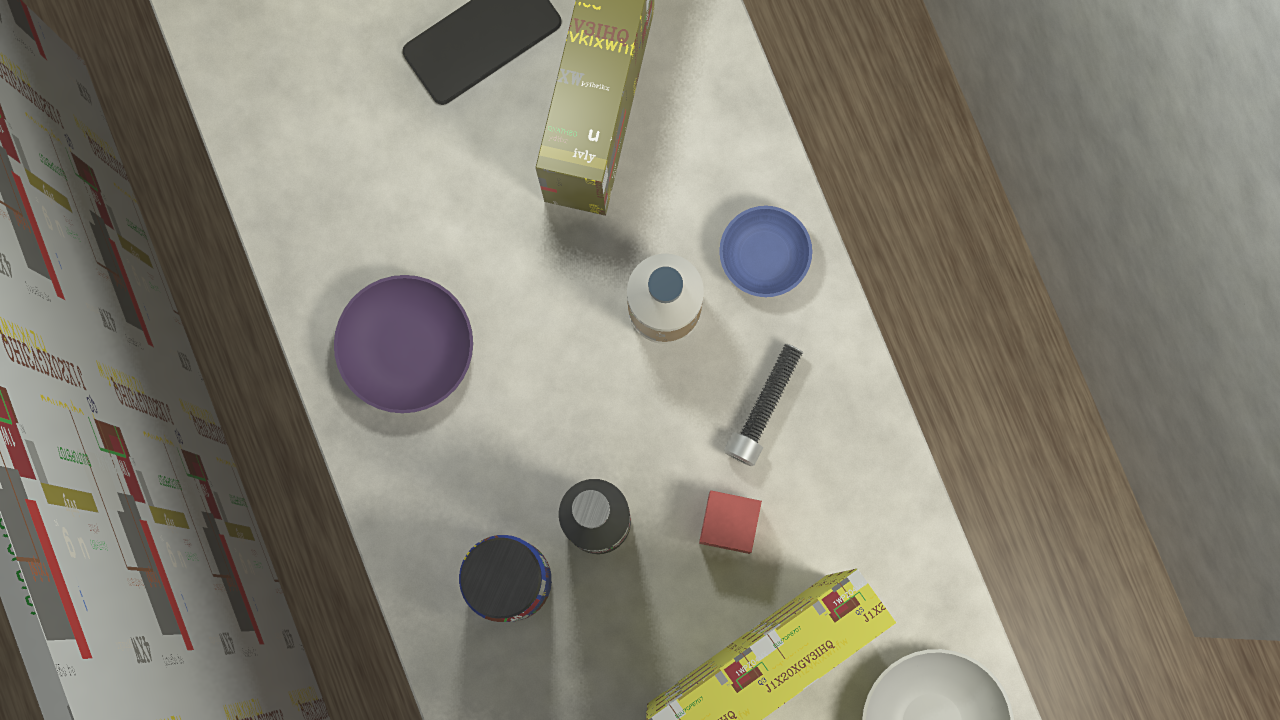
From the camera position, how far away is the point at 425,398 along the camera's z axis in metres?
1.896

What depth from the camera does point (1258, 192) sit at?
1.760 meters

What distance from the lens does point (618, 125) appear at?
182.3cm

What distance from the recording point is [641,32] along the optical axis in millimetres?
1846

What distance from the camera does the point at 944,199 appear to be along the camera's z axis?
261.8 cm

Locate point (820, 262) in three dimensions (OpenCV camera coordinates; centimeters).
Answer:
(16.7, -9.0, 192.4)

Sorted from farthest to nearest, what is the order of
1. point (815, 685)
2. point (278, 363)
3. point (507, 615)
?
point (278, 363)
point (815, 685)
point (507, 615)

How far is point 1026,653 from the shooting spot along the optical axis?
8.365 ft

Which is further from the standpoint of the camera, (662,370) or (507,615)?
(662,370)

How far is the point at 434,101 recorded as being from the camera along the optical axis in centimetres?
194.5

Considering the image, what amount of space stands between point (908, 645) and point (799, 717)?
11.8cm

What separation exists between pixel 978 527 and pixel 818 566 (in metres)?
0.725

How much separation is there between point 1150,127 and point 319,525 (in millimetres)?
1148

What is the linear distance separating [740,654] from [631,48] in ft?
1.770

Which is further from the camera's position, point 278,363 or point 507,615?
point 278,363

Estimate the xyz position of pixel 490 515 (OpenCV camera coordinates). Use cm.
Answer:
(-13.6, 14.2, 189.8)

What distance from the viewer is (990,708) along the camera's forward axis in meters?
1.856
